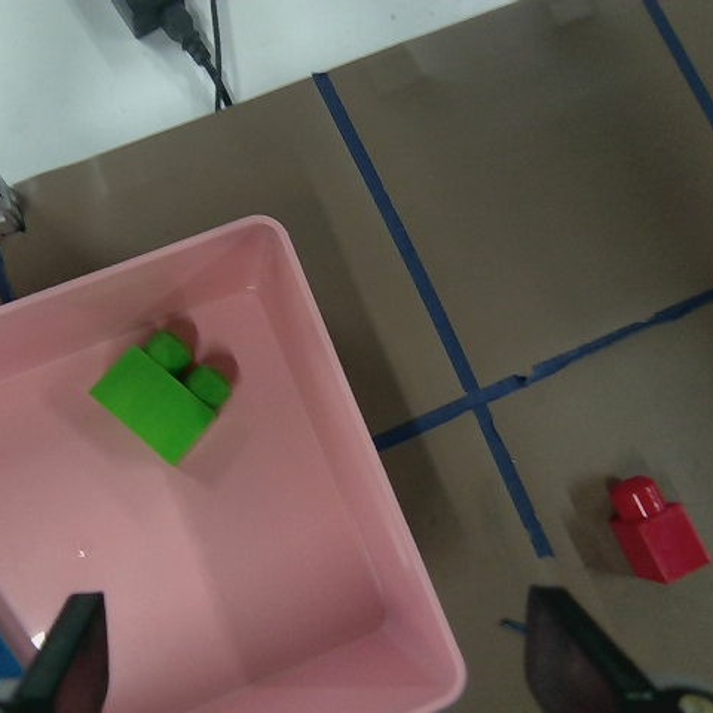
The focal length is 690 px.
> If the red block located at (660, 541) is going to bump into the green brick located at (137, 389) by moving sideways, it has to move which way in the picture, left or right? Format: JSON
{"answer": "left"}
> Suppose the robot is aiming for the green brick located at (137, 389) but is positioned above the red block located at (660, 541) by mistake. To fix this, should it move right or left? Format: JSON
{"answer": "left"}
